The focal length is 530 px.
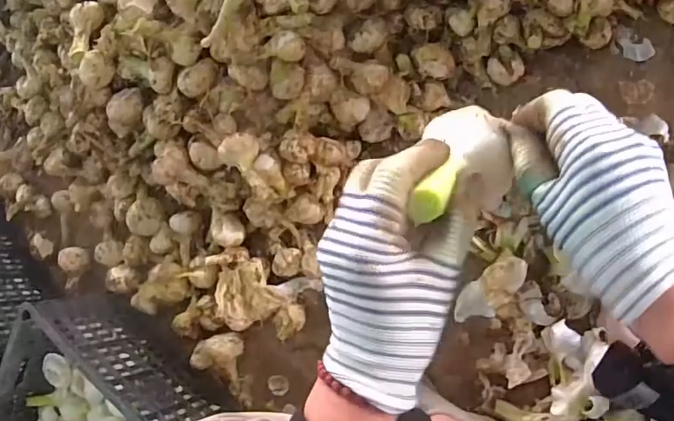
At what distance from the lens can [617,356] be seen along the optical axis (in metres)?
0.28

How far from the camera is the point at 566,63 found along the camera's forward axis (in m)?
0.67

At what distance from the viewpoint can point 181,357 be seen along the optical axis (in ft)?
2.78

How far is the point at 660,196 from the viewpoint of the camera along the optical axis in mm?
249

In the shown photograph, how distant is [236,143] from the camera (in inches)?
25.50

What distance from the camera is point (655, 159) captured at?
25.1cm

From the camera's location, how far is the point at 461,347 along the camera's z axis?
700mm

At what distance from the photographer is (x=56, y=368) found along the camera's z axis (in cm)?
74.1

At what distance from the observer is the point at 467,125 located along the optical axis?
1.039 feet
